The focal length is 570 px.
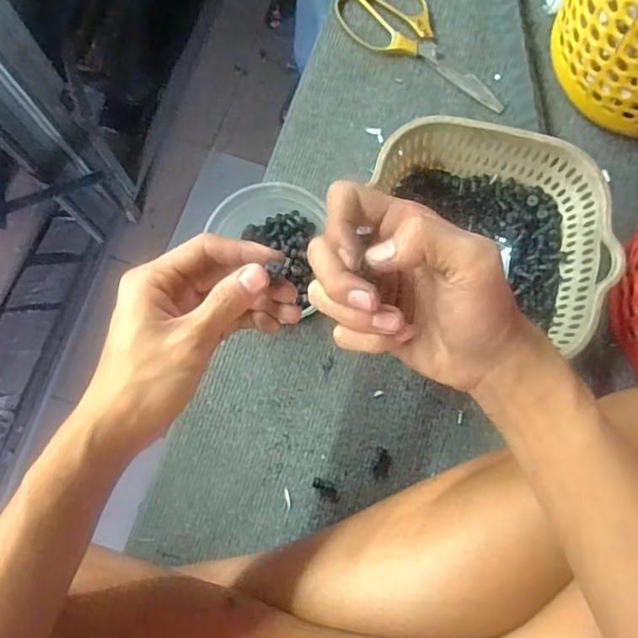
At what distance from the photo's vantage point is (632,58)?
458 millimetres

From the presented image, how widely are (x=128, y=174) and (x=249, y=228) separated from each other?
3.304ft

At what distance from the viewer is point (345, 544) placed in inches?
16.30

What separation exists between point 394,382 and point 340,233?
0.791ft

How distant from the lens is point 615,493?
0.282 meters

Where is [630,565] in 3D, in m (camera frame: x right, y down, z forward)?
(0.147, 0.116, 0.273)

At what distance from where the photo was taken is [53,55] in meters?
0.982

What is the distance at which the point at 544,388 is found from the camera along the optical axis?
30.1 centimetres

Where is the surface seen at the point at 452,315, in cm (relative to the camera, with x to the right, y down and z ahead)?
(6.7, -0.2, 28.7)

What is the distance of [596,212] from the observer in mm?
469

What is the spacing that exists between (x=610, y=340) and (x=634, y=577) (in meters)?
0.297

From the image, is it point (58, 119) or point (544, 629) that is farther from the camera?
point (58, 119)

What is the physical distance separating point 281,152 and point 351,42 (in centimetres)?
13.6

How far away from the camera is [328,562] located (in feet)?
1.345

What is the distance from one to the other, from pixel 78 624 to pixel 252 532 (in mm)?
166

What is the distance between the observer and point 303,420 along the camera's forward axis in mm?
503

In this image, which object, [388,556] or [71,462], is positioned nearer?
[71,462]

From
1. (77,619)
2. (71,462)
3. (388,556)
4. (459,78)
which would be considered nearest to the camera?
(71,462)

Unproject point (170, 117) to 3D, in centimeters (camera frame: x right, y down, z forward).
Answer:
(-40.2, -54.5, 154.0)

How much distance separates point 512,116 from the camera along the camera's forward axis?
21.81 inches

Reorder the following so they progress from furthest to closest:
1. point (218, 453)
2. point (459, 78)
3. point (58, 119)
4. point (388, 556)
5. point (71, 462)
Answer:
point (58, 119) → point (459, 78) → point (218, 453) → point (388, 556) → point (71, 462)

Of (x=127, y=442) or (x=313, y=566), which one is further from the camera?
(x=313, y=566)

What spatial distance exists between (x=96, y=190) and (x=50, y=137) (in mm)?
207
